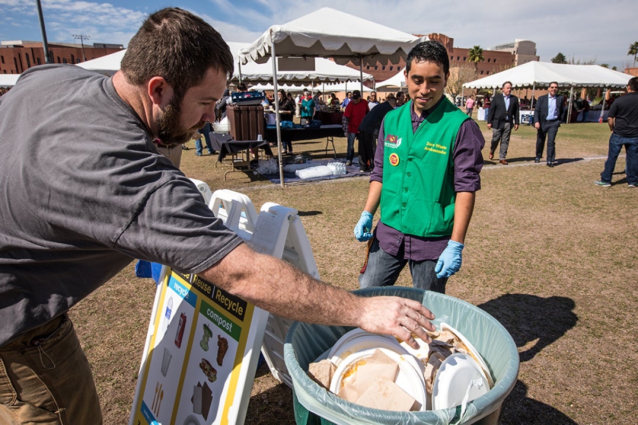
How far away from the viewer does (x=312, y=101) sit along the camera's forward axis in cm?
1917

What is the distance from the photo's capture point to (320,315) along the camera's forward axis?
1.16m

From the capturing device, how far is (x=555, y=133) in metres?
9.58

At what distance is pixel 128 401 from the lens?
2477 millimetres

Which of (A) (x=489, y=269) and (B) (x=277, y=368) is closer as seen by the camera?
(B) (x=277, y=368)

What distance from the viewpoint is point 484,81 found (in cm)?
2439

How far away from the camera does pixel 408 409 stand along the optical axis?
1156 millimetres

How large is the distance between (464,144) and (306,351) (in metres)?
1.29

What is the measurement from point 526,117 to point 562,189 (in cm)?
1815

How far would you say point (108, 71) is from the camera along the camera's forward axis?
514 inches

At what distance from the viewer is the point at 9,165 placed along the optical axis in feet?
3.53

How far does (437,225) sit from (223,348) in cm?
125

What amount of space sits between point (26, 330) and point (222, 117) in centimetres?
1037

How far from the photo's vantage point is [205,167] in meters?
10.2

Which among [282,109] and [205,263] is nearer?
[205,263]

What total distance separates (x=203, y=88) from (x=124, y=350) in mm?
2516

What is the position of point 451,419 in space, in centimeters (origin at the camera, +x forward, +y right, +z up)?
(103, 35, -55)

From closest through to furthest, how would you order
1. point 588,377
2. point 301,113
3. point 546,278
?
point 588,377 < point 546,278 < point 301,113

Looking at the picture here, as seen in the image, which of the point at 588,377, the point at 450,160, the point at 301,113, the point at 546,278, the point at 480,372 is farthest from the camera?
the point at 301,113

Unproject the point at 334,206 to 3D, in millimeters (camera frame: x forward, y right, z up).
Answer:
(6645, 265, 94)

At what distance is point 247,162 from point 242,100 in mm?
1518

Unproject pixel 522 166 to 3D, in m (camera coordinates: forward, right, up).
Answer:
(9.75, 5.04, 1.14)
